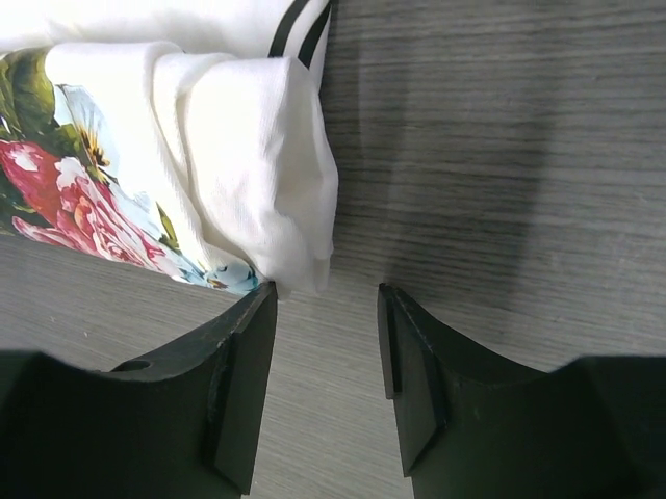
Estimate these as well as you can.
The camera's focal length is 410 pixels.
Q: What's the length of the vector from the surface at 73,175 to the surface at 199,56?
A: The surface at 199,56 lies at a distance from the surface at 73,175 of about 77 millimeters.
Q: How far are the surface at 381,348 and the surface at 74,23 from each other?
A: A string stretched from the surface at 381,348 to the surface at 74,23 would measure 171 millimeters.
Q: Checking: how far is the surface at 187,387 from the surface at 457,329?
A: The surface at 187,387 and the surface at 457,329 are 105 millimeters apart.
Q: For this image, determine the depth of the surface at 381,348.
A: The depth of the surface at 381,348 is 156 millimeters.
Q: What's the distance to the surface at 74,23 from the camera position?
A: The surface at 74,23 sits 154 millimeters from the camera.
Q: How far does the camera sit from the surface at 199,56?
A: The z-distance from the camera to the surface at 199,56 is 108 millimeters.
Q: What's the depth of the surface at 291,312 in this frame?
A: Relative to the camera, the surface at 291,312 sits at a depth of 176 millimeters.
